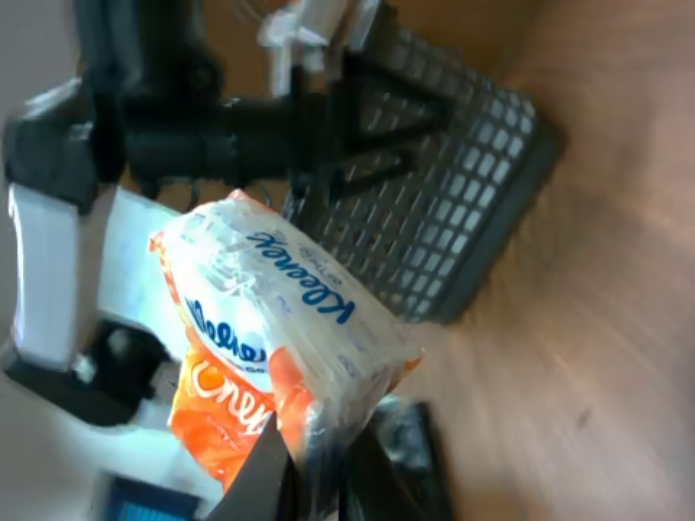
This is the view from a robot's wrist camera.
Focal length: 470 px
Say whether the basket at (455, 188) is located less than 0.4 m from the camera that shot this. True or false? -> False.
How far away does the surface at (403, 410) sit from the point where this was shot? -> Approximately 0.698 m.
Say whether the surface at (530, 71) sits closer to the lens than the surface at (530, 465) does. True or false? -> False.
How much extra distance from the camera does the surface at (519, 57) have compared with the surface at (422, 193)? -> Approximately 0.187 m.
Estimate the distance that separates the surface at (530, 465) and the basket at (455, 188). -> Approximately 0.321 m.
